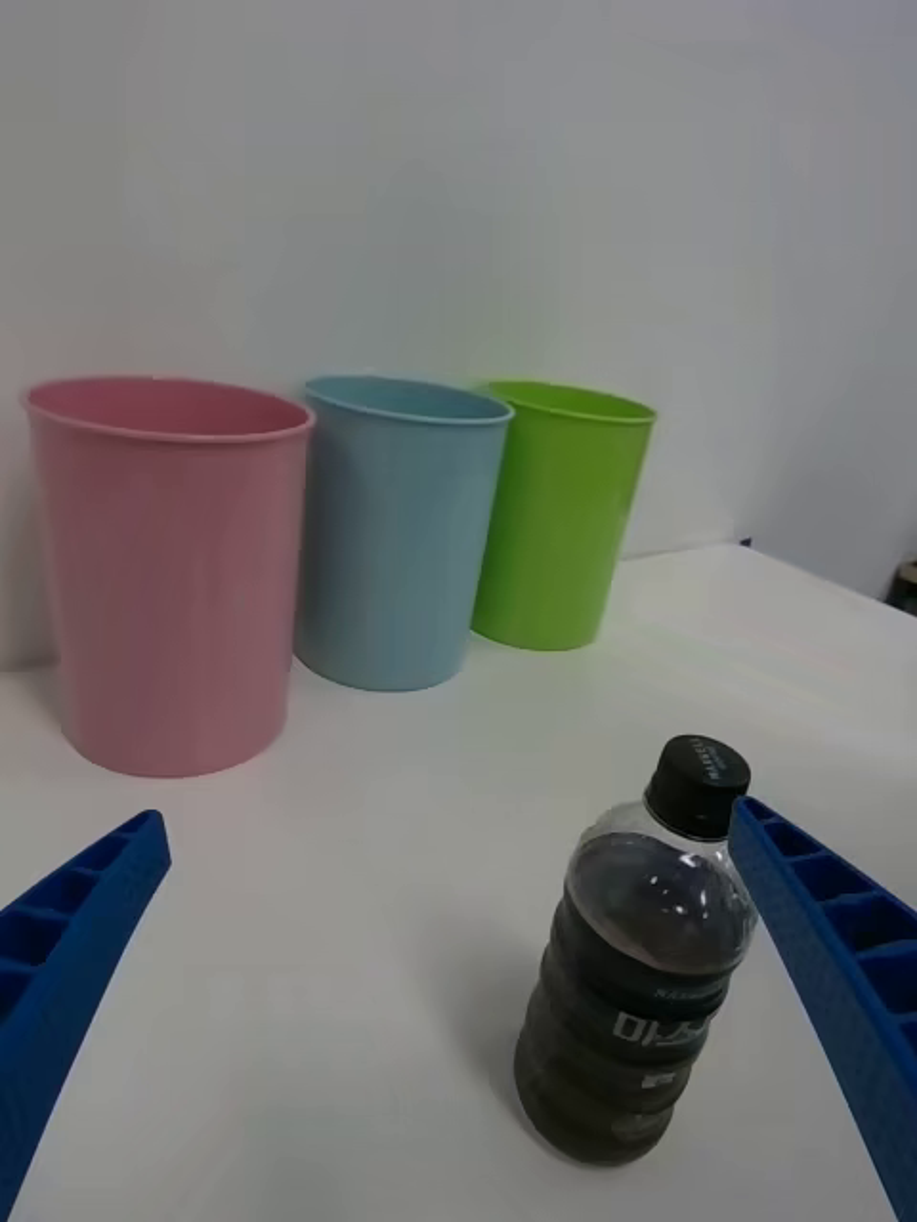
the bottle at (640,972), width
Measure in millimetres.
Approximately 64 mm
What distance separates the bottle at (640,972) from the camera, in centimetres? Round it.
Approximately 25 cm
